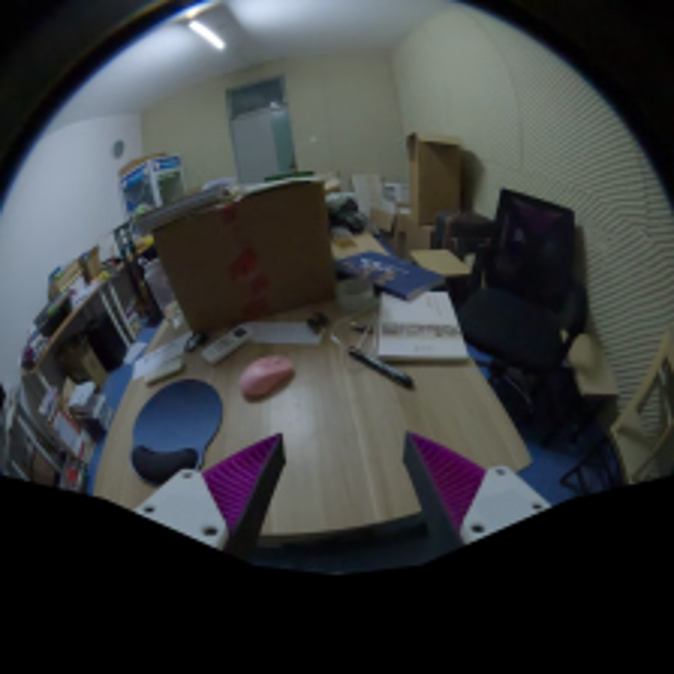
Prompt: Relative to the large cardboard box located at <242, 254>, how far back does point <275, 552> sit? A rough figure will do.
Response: 172 mm

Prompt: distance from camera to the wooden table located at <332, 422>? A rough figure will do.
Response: 402 mm

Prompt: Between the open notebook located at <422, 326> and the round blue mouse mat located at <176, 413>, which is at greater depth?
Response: The open notebook

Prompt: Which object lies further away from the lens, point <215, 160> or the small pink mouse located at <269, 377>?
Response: Point <215, 160>

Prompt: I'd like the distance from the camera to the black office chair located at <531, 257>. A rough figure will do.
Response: 1001 mm

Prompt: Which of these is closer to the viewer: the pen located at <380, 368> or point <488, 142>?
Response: The pen located at <380, 368>

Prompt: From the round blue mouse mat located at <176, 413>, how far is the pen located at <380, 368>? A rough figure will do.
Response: 411 mm

